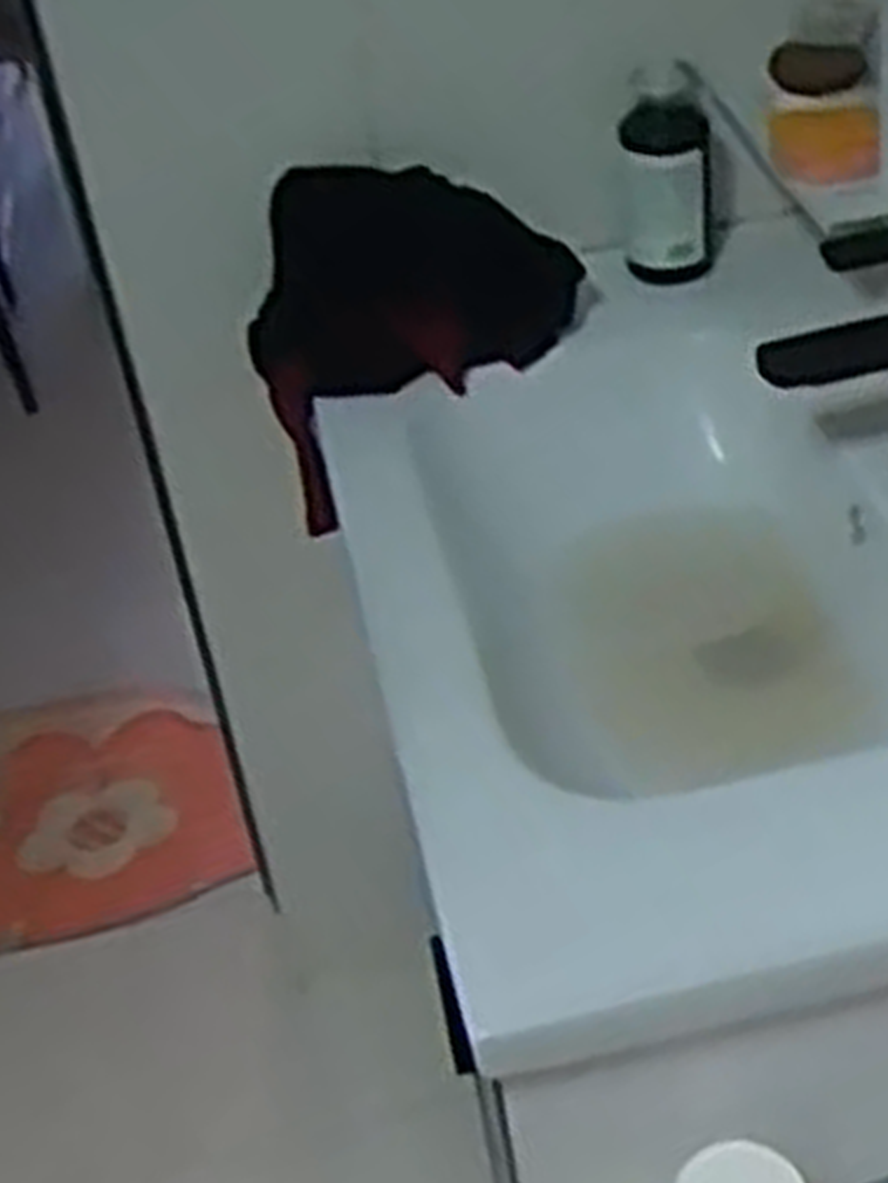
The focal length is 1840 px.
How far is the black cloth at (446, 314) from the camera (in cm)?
135.2
